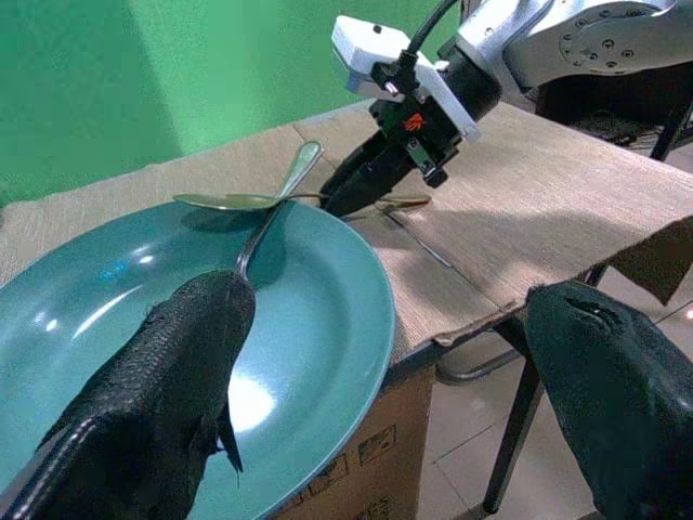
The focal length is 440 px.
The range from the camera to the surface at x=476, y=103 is 10.6 inches.
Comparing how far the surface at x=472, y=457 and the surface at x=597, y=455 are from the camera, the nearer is the surface at x=597, y=455.
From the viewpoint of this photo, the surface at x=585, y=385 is 3.1 inches away.
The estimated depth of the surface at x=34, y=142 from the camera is 15.6 inches.
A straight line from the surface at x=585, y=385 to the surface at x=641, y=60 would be 8.9 inches long.
